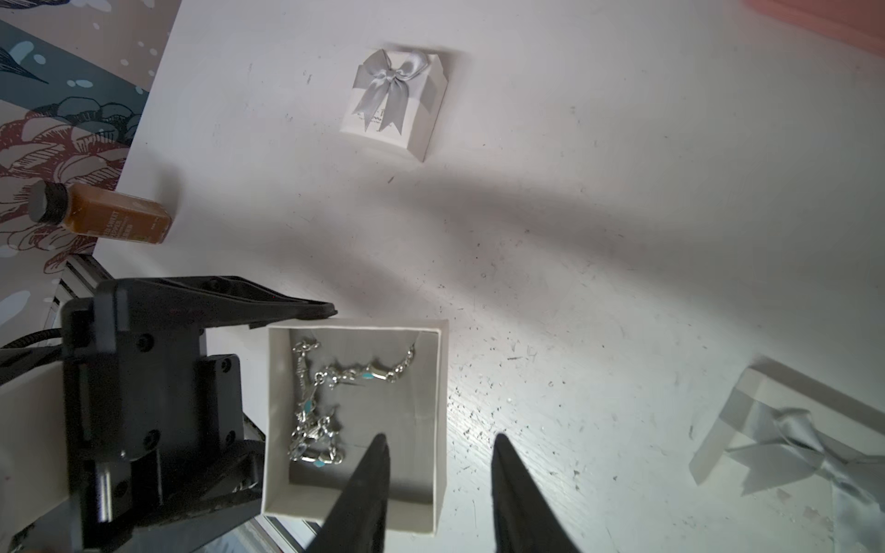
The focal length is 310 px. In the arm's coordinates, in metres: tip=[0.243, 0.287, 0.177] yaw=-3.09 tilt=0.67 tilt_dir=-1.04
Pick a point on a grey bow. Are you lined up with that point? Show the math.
Grey bow: pixel (789, 445)
Going straight down, the gripper lands at: (512, 365)
Error right in the image ≈ 0.154 m
Error up in the image ≈ -0.029 m
Image right, in the arm's axes = (cos(yaw), sin(yaw)) = (cos(-3.09), sin(-3.09)) = (-0.999, -0.052)
Image up, in the arm's axes = (-sin(yaw), cos(yaw)) = (0.052, -0.999)
Move = error right × image right + error up × image up = 0.154 × (-0.999, -0.052) + (-0.029) × (0.052, -0.999) = (-0.155, 0.021) m
Target = tip + move = (0.243, 0.287) + (-0.155, 0.021) = (0.088, 0.308) m
Length of the move = √((-0.155)² + 0.021²) = 0.156 m
Lined up (within 0.02 m)? 0.156 ≥ 0.02, so no
